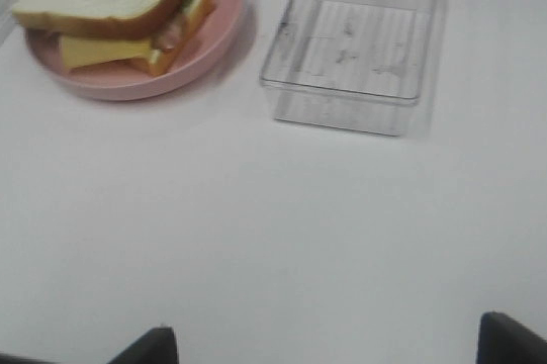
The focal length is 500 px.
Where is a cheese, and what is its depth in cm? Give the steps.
Position in the image: (80, 51)
Opposite edges: (61, 52), (150, 52)
Size in pixels = 150 − 61 = 89 px
Physical size ≈ 8.3 cm
Depth = focal length × physical size / size in pixels = 500 × 8.3 / 89 = 46.6 cm
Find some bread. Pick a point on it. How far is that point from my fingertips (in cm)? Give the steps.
Where the fingertips would meet: pixel (320, 355), depth ≈ 12.0 cm
Bread: pixel (109, 19), depth ≈ 44.0 cm
Forward = object depth − fingertip depth = 44.0 − 12.0 = 32.0 cm
Right of the fingertips ≈ -18.1 cm
Down from the fingertips ≈ -20.8 cm
Total distance = √(forward² + right² + down²) = √(32.0² + (-18.1)² + (-20.8)²) = 42.2 cm
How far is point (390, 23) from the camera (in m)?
0.517
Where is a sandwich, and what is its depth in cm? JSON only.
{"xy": [145, 34], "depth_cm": 45.7}
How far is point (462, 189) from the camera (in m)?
0.413
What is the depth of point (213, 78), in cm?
48.1
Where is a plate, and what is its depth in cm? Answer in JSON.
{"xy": [111, 81], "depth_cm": 47.1}
